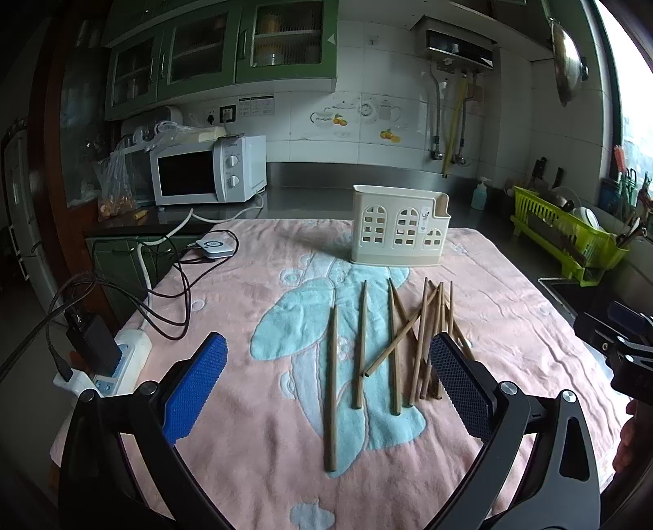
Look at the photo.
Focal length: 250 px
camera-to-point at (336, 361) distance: 28.8 cm
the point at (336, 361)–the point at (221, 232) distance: 47.6 cm
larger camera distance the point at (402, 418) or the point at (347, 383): The point at (347, 383)
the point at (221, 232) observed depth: 61.0 cm
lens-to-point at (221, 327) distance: 31.9 cm
